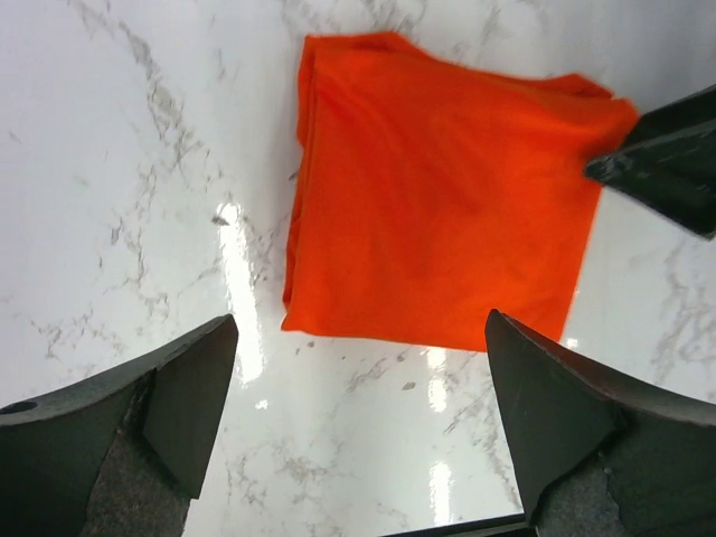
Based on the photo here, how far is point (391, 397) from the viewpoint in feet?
1.151

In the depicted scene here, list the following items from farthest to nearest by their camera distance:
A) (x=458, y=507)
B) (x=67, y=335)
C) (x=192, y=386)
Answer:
(x=458, y=507) → (x=67, y=335) → (x=192, y=386)

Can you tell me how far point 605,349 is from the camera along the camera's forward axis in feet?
1.210

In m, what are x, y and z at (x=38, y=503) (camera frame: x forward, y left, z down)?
(0.062, 0.046, 0.033)

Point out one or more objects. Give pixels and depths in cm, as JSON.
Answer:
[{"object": "shirt", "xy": [442, 201], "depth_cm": 29.4}]

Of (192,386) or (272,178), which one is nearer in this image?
(192,386)

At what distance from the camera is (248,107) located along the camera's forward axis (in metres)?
0.293

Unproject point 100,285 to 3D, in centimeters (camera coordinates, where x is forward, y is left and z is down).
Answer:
(30.3, 18.4, 1.1)

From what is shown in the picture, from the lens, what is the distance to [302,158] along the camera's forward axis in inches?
11.58

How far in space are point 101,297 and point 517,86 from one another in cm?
31.6

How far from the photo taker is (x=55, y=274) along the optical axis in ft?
0.975

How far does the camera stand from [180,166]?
0.965 feet

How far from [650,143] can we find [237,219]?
26.2 centimetres

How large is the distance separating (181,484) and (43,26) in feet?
0.989

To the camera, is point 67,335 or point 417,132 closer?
point 417,132

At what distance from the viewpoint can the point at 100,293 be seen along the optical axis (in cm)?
30.4

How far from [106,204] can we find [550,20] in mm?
333

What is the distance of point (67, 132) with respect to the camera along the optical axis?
0.281m
